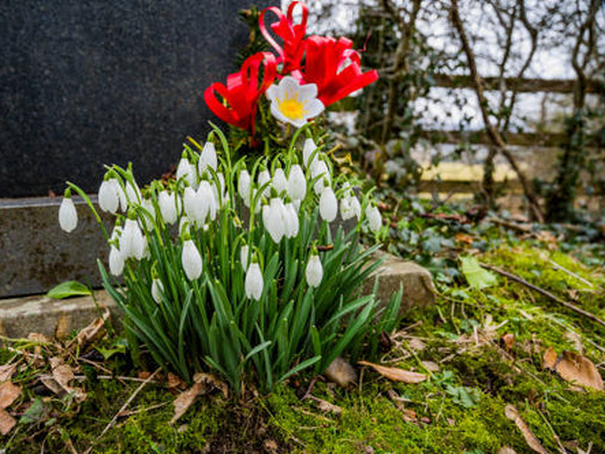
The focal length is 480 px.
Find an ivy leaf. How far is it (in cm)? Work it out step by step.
Position in the image: (68, 290)
Endpoints: (45, 294), (89, 287)
Apparent span = √((89 - 45)² + (294 - 287)²) = 45 px
Physical span ≈ 3.9 cm
Distance from the camera = focal length × physical span / apparent span = 480 × 3.9 / 45 = 41.6 cm
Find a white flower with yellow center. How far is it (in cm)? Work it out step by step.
Position in the image: (294, 101)
Endpoints: (265, 92), (322, 111)
Apparent span = √((322 - 265)² + (111 - 92)²) = 60 px
Physical span ≈ 4.8 cm
Distance from the camera = focal length × physical span / apparent span = 480 × 4.8 / 60 = 38.4 cm
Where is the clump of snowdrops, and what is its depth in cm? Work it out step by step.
Position in the image: (239, 263)
Endpoints: (59, 216), (398, 301)
Apparent span = √((398 - 59)² + (301 - 216)²) = 349 px
Physical span ≈ 24.1 cm
Distance from the camera = focal length × physical span / apparent span = 480 × 24.1 / 349 = 33.1 cm
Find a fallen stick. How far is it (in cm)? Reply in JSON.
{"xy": [552, 297], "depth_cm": 50.2}
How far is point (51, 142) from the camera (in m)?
0.529
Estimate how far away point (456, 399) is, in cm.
35.2
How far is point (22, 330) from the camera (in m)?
0.406
